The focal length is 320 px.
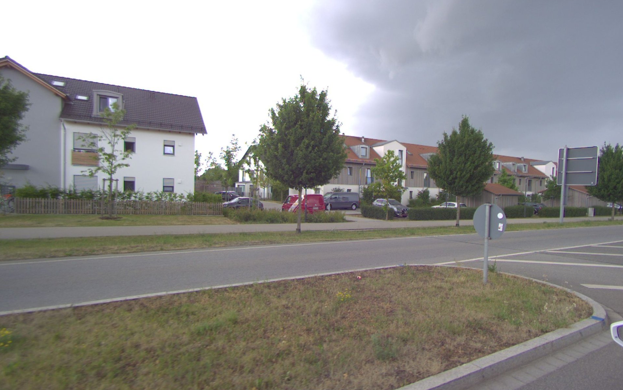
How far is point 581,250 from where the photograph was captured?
30.2 ft

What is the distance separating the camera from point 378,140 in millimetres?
48702

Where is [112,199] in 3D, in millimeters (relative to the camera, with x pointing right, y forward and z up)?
(-12701, 20674, -264)

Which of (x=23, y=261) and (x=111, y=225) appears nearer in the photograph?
(x=23, y=261)

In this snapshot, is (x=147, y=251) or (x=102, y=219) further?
(x=102, y=219)

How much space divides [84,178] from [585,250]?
28.1m

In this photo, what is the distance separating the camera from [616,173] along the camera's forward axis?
3117cm

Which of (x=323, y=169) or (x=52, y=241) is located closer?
(x=52, y=241)

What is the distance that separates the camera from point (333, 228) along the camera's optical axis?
16.4 metres

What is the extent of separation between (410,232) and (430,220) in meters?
11.9

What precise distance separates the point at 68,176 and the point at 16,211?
17.3 ft

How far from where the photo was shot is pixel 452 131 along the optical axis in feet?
70.3

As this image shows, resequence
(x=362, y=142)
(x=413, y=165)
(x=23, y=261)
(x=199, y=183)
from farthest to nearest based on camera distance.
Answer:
(x=413, y=165) → (x=362, y=142) → (x=199, y=183) → (x=23, y=261)

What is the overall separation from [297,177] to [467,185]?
1152 cm

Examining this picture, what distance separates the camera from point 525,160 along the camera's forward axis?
229ft

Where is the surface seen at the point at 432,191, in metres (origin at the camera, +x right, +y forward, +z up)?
(19.36, 51.16, 0.61)

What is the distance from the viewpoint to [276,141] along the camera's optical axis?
14.4 m

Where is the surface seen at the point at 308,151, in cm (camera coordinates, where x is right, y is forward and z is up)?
(-14, 1351, 177)

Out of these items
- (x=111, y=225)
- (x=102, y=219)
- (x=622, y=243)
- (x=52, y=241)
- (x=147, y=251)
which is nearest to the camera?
(x=147, y=251)

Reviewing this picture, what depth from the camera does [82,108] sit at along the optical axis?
23.2m

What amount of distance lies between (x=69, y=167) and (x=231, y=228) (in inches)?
595

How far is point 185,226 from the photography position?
1594cm

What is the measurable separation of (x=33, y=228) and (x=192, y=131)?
1476 cm
